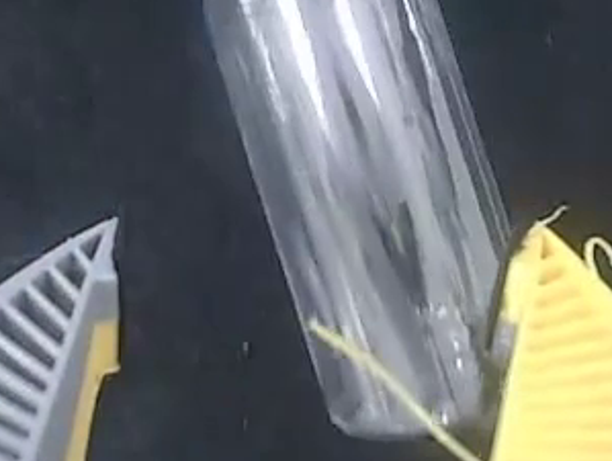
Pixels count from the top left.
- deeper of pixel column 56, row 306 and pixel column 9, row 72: Pixel column 9, row 72.
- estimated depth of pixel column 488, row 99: 20.2 centimetres.
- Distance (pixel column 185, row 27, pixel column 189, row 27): 0.1 centimetres.
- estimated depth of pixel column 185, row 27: 19.9 centimetres.
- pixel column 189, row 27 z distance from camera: 19.9 centimetres.
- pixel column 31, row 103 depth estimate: 19.8 centimetres.
